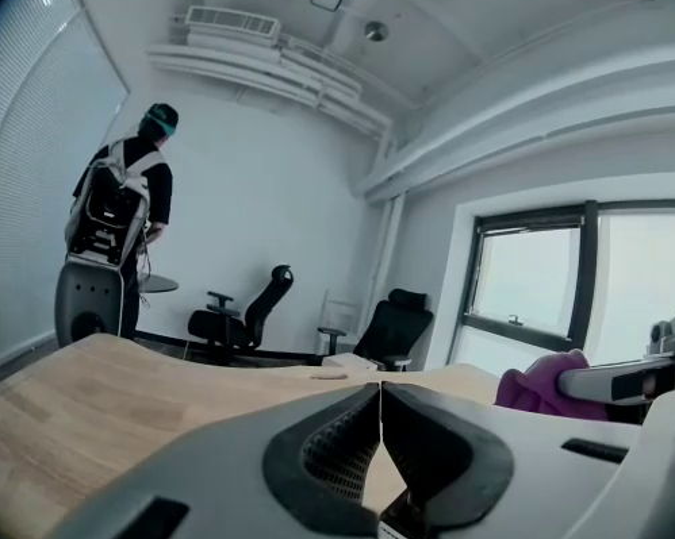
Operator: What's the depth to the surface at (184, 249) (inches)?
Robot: 68.7
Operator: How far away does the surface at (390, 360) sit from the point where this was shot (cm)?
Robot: 97.6
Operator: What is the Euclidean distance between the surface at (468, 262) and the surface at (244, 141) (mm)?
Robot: 2448
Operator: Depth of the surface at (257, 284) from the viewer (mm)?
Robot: 1984
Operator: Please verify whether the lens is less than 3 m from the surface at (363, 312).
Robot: yes
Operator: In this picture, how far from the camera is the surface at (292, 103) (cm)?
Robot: 205.0
